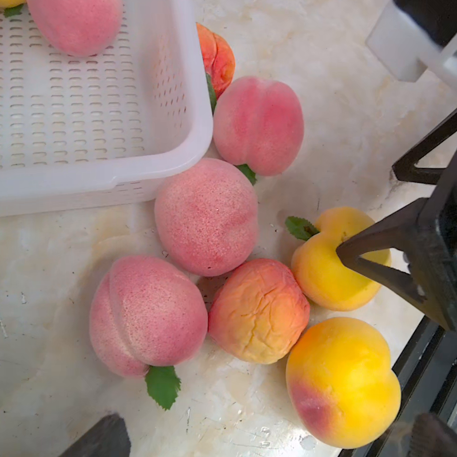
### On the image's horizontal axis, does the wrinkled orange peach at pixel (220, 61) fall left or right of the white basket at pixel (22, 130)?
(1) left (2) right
(2)

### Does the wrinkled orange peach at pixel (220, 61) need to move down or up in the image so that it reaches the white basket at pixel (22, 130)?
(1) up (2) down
(2)

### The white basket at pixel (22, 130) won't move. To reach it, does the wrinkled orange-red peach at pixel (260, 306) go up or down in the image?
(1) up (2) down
(1)

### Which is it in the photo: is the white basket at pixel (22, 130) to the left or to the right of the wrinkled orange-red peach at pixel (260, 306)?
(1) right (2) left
(2)

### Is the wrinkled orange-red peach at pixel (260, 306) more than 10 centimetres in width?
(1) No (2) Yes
(1)

